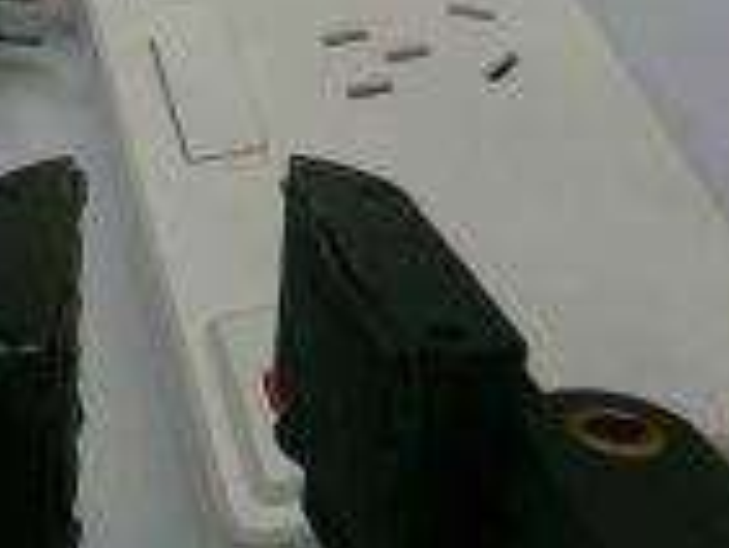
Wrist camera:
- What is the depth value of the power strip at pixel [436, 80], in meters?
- 0.197 m.
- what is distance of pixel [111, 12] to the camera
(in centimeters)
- 19.9 cm.
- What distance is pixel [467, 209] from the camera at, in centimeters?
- 18.3 cm.
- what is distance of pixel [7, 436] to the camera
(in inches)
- 2.9 in.
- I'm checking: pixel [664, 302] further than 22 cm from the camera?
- Nope.
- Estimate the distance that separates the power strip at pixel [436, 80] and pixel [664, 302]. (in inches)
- 2.0 in.
